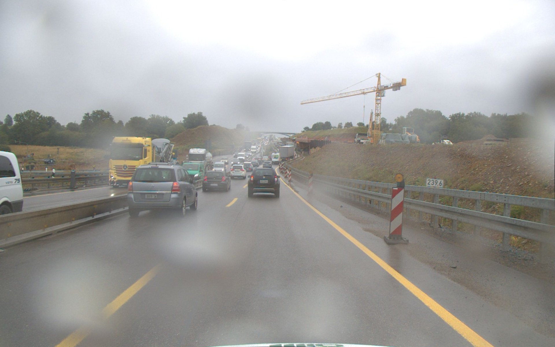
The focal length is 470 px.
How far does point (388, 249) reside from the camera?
10465 mm

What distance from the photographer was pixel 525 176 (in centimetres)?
2167

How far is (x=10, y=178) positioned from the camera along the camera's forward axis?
1077 cm

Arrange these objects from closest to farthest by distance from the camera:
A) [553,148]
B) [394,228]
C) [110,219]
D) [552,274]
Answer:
[552,274]
[394,228]
[110,219]
[553,148]

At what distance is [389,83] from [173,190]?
7.09 m

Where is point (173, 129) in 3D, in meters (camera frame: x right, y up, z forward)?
(-3.28, 1.18, 14.07)

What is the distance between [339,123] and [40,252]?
23.2 meters

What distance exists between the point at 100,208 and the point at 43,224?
321 cm

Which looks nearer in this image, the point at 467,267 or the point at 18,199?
the point at 467,267

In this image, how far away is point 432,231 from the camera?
33.8 feet

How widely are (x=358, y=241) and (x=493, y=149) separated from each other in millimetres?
21603

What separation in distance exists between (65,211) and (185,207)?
4.38 metres

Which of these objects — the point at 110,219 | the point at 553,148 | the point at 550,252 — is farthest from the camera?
the point at 553,148

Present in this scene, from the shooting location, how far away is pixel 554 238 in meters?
7.70

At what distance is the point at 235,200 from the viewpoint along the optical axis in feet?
76.6

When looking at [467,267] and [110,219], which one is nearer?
[467,267]

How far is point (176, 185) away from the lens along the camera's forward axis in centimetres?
1405

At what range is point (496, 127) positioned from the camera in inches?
548

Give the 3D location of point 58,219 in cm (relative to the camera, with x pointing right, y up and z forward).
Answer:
(-528, -109, 1102)

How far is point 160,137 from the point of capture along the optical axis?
1392 cm

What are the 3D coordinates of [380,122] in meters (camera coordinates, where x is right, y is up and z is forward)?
(2.23, 1.04, 10.58)

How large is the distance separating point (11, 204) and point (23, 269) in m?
2.42

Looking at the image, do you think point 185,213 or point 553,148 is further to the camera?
point 553,148
